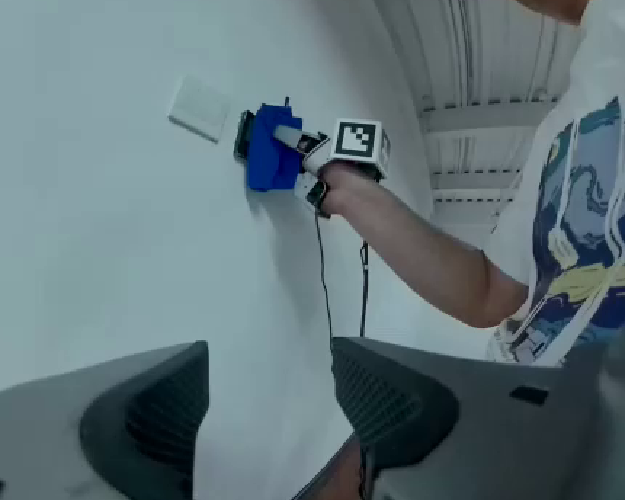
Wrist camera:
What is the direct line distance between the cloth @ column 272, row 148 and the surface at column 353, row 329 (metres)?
0.620
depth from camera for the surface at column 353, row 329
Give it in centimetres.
73.3
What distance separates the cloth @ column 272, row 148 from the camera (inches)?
13.9
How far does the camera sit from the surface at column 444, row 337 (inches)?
55.6
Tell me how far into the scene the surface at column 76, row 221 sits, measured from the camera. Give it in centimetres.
15.9
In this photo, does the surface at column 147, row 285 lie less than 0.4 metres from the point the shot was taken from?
yes
